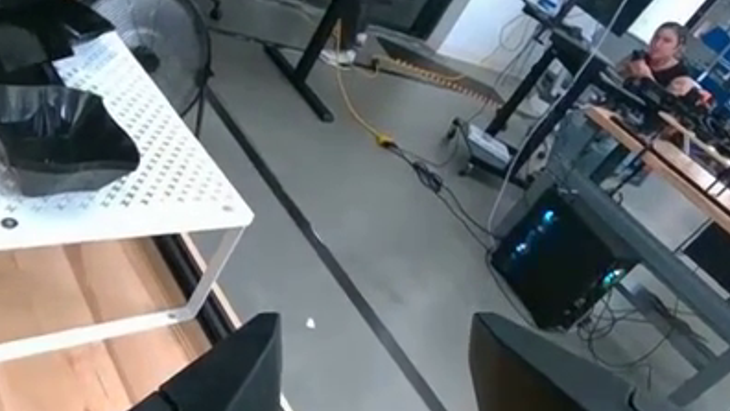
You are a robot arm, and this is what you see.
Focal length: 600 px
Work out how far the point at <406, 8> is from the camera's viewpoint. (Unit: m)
Estimated at 5.260 metres.
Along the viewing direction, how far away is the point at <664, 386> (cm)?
About 289.6 centimetres from the camera.
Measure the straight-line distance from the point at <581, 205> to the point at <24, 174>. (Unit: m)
Around 2.706 metres, point to point.
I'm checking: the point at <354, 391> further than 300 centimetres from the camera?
no
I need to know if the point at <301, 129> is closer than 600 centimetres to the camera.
yes
